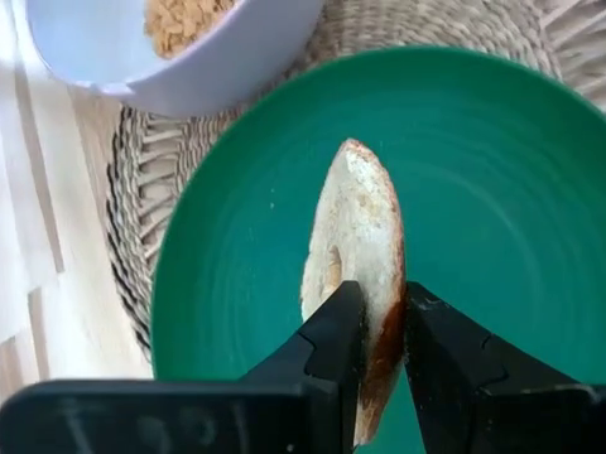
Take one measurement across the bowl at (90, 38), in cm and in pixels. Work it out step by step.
True span ≈ 13.7 cm
Edge pixels: (42, 58), (294, 58)
Apparent span = 294 − 42 = 252 px
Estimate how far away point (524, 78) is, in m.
0.18
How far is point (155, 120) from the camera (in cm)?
31.2
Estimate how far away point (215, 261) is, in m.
0.24
